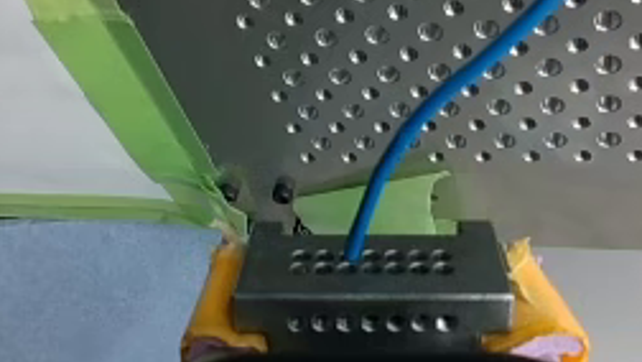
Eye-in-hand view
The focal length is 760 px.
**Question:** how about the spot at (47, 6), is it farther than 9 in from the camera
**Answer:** Yep

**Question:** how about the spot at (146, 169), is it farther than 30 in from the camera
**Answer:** Nope

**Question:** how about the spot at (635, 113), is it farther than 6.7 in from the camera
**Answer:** Yep

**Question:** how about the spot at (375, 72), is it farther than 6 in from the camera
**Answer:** Yep

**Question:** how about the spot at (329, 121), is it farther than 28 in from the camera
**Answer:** Nope

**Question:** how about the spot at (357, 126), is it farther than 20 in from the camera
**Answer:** Nope

